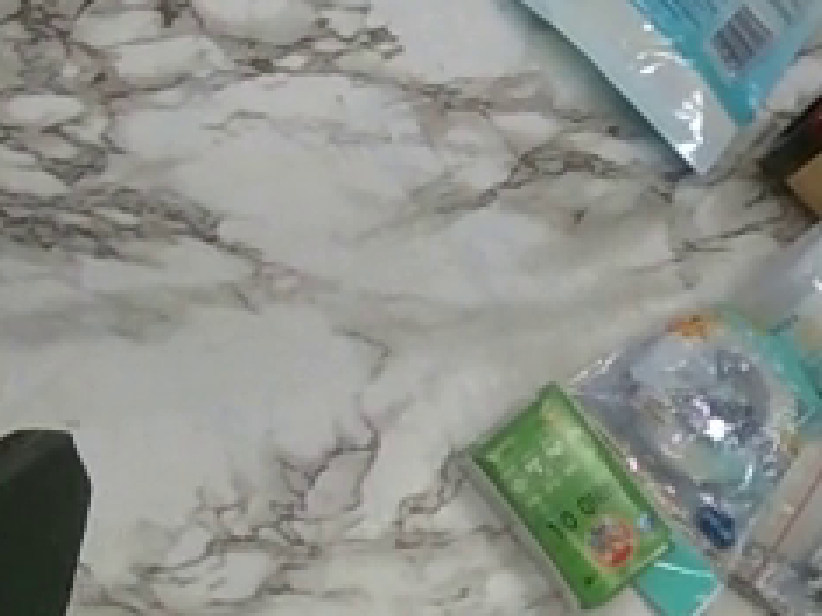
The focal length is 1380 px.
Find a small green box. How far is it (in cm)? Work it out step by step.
Pixel: (557, 477)
Edges: (511, 421), (632, 575)
Apparent span = √((632 − 511)² + (575 − 421)²) = 196 px
True span ≈ 5.7 cm
Distance from the camera = focal length × true span / apparent span = 1380 × 5.7 / 196 = 40.1 cm
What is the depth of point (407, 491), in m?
0.404
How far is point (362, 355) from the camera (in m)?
0.412
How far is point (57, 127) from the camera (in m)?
0.400
